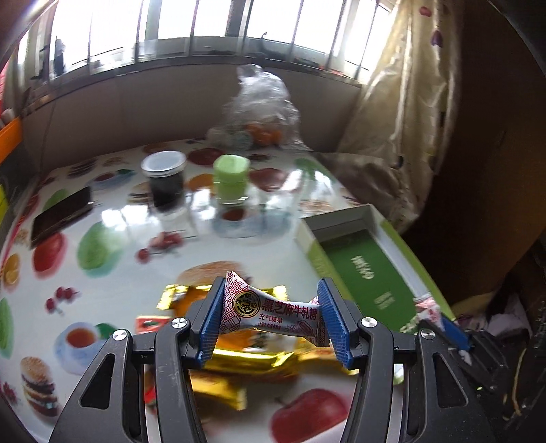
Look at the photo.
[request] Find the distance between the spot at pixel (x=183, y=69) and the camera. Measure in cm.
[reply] about 37.0 cm
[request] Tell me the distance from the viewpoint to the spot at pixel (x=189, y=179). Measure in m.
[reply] about 0.358 m
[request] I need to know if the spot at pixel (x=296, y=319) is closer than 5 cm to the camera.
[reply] no
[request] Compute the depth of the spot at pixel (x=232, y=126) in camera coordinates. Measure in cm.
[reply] about 43.0 cm
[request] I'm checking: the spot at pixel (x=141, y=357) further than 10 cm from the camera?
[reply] no
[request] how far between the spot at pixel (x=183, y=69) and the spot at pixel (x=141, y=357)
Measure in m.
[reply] about 0.566 m
